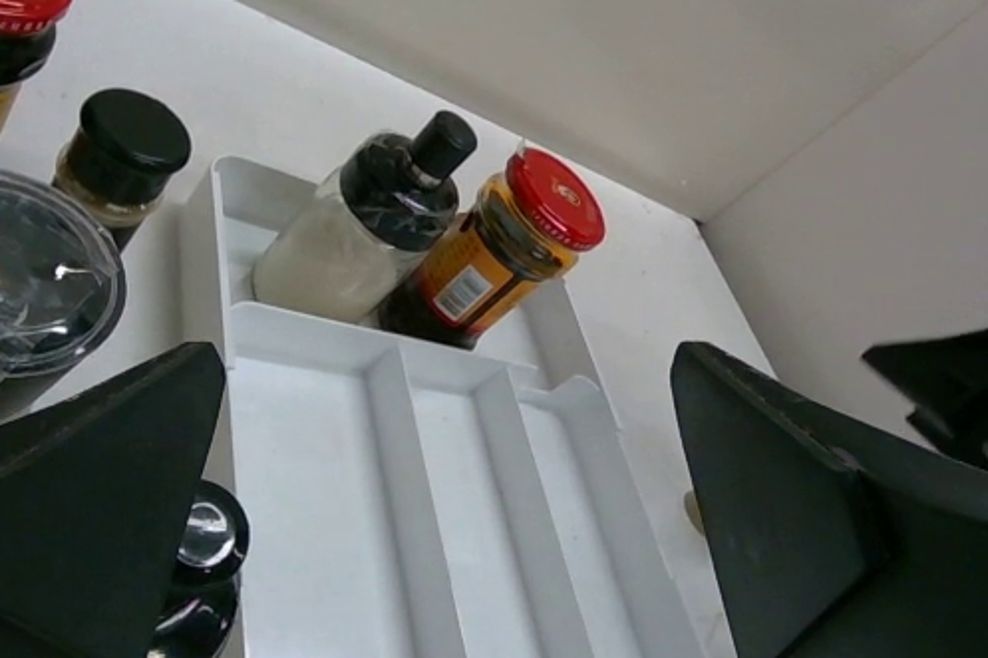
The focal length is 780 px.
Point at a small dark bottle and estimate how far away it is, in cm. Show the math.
Pixel: (132, 144)
Endpoints: (79, 133), (164, 191)
Size in the image = √((164 - 79)² + (191 - 133)²) = 103 px
Real size ≈ 3.5 cm
Depth = focal length × real size / size in the image = 780 × 3.5 / 103 = 26.5 cm
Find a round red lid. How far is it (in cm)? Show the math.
Pixel: (551, 193)
Endpoints: (512, 157), (598, 243)
Size in the image = √((598 - 512)² + (243 - 157)²) = 122 px
Real size ≈ 6.3 cm
Depth = focal length × real size / size in the image = 780 × 6.3 / 122 = 40.3 cm
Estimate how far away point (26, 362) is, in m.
0.181
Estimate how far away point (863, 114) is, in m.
0.890
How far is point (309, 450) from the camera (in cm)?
37.5
